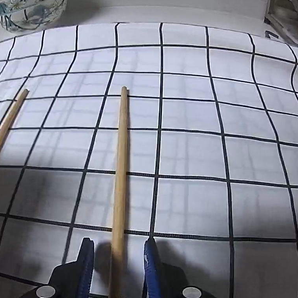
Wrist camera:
Operator: Measure how far the back stand stacked patterned bowls at column 28, row 4 and the surface at column 123, row 66 are from each other. In inches, please. Just the number.
Robot: 6.9
Operator: From where this photo was taken, how far away is the back stand stacked patterned bowls at column 28, row 4? In inches, please. Just the number.
Robot: 10.0
Operator: Distance from camera to the surface at column 123, row 66 minus distance to the surface at column 218, row 171: what is it? In inches, please. Just the number.
Robot: 3.1
Operator: which one is more distant the surface at column 102, row 277 or the surface at column 218, row 16
Robot: surface at column 218, row 16
Operator: The surface at column 43, row 233 is how far from the camera? In inches, please. Just the number.
Robot: 5.0
Operator: Camera distance of the surface at column 183, row 57? In inches, please. Just the number.
Robot: 9.4
Operator: distance camera the surface at column 203, row 30
In inches, please. Just the number.
Robot: 9.0
